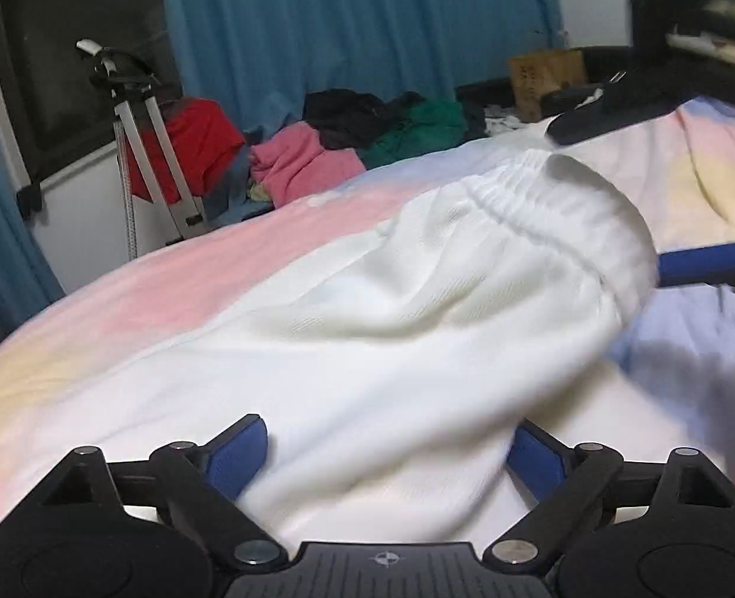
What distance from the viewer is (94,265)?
1.54 m

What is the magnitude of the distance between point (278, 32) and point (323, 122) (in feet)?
1.45

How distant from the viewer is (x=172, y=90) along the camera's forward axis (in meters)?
1.37

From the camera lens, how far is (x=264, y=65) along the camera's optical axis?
1.41m

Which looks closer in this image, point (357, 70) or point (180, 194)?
point (180, 194)

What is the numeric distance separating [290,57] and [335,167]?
22.36 inches

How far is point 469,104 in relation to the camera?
5.329 ft

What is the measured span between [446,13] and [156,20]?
1.13 meters

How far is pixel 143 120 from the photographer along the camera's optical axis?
113.5 cm

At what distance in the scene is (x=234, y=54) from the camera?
1345 mm

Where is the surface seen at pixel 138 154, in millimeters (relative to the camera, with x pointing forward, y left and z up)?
(1113, 664, 421)

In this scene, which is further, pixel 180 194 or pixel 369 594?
pixel 180 194

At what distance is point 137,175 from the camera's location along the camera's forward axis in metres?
1.17

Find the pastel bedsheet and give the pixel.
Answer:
(147, 308)

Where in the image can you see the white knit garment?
(384, 332)

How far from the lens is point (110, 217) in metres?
1.50

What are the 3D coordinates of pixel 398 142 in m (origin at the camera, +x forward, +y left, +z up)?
(1.190, -0.084, 0.438)

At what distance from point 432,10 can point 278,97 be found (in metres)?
0.69
